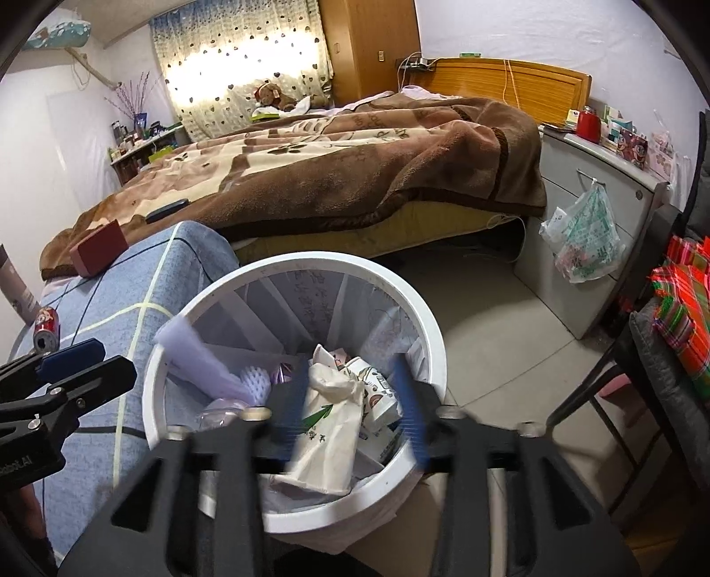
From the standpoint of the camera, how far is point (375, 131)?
80.4 centimetres

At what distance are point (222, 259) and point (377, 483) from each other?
45.8cm

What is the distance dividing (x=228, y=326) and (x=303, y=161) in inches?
19.56

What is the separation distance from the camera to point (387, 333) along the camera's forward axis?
0.240m

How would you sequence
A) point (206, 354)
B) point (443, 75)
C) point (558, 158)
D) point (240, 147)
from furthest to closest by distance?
point (443, 75), point (240, 147), point (558, 158), point (206, 354)

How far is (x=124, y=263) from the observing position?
349 mm

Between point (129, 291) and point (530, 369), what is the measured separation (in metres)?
0.914

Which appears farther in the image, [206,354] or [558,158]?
[558,158]

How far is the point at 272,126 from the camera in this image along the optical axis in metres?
1.361

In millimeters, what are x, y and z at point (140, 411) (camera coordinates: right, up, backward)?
(-179, -99, -170)

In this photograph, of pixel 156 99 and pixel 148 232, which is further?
pixel 156 99

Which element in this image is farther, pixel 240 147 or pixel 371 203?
pixel 240 147

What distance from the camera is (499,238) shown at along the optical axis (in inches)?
36.67

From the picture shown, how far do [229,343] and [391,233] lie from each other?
49.5cm

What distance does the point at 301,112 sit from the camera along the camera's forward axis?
189.3cm

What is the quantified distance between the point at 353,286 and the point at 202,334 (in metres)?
0.159

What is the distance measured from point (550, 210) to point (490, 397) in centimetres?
56.9

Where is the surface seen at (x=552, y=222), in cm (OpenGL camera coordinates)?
(57.1, 20.5, -58.9)

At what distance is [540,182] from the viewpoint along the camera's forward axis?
613mm

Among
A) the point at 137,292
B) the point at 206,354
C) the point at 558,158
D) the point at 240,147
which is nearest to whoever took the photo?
the point at 206,354

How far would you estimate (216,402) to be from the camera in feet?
0.739

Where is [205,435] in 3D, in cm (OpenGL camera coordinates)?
(-4.4, -4.3, -6.9)

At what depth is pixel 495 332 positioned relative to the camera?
2.469 feet
